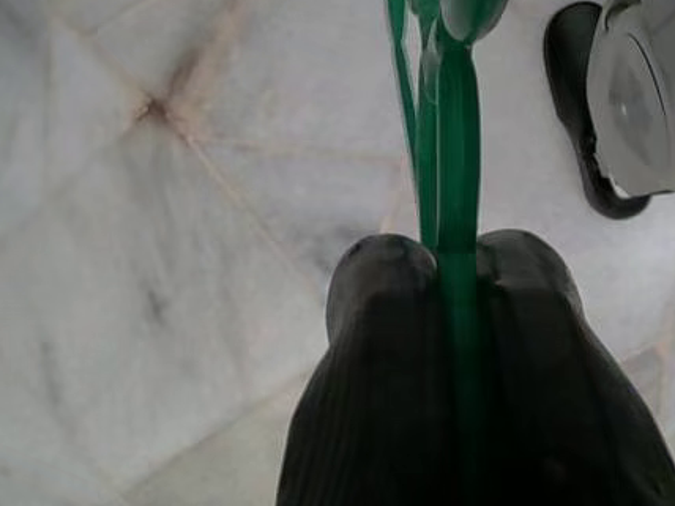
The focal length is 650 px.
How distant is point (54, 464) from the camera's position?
821 mm

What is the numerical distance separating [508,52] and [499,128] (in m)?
0.069

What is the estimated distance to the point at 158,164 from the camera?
0.679 meters

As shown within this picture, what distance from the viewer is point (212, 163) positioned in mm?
664

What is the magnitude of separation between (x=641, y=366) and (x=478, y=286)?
63.7cm

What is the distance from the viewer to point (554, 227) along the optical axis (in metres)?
0.608

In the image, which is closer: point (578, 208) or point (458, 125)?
point (458, 125)

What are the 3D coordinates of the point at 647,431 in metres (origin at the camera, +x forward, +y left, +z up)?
(0.063, -0.032, -0.018)

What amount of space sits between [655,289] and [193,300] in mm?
474

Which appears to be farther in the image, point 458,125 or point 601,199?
point 601,199

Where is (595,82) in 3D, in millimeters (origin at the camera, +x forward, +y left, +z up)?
(376, -159, 105)

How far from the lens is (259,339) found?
2.299 feet

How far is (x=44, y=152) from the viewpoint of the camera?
2.306 feet

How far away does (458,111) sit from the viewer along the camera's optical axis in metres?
0.086

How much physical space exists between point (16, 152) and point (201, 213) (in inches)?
8.32

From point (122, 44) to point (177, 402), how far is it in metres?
0.393

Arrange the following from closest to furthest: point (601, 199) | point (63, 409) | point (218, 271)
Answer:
point (601, 199) < point (218, 271) < point (63, 409)

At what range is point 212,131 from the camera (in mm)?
656

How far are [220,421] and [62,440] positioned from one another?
0.662 ft

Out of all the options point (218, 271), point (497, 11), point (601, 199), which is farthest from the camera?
point (218, 271)

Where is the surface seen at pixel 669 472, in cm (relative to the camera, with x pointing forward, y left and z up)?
(6.2, -3.3, -2.2)

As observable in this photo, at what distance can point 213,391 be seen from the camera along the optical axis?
0.742 metres

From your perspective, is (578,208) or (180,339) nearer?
(578,208)
